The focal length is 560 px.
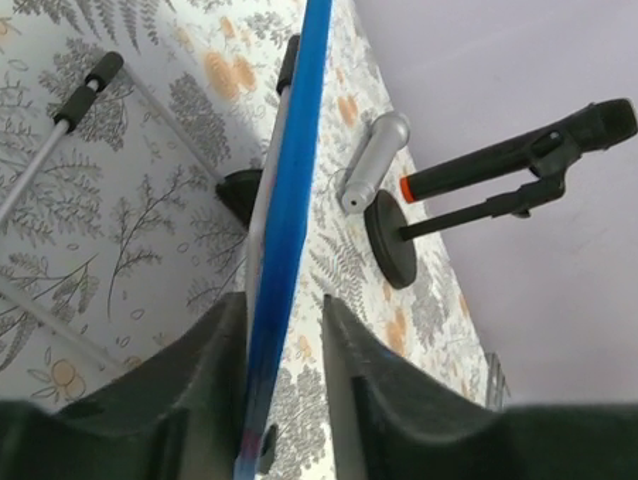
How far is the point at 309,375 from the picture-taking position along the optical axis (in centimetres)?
38.9

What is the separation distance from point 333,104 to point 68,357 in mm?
454

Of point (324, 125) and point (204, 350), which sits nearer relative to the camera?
point (204, 350)

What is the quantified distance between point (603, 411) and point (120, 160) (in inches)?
10.82

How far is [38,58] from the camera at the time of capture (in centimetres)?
24.7

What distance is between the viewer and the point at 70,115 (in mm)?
248

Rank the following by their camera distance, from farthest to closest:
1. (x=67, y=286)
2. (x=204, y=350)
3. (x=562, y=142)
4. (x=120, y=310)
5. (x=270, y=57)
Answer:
(x=562, y=142), (x=270, y=57), (x=120, y=310), (x=67, y=286), (x=204, y=350)

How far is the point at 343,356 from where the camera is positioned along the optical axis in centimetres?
9.9

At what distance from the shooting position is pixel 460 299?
896mm

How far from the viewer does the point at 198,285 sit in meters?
0.306

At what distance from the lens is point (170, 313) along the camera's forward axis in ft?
0.914

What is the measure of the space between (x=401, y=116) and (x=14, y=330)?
1.845 ft

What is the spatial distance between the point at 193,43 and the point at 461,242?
67.0 cm

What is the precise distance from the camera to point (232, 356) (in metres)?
0.109

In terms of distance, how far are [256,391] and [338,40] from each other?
649 mm

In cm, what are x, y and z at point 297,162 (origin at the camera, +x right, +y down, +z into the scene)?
(-0.4, -1.6, 11.4)

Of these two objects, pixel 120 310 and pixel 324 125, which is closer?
pixel 120 310

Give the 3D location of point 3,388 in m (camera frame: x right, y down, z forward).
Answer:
(-0.112, 0.053, 0.189)

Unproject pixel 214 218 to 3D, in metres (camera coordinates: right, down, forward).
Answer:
(-0.065, -0.013, 0.339)

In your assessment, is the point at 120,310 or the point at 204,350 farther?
the point at 120,310

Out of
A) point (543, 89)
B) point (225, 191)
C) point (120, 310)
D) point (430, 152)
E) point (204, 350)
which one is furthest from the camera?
point (430, 152)

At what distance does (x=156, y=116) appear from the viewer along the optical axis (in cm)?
31.4

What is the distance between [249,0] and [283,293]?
438 mm
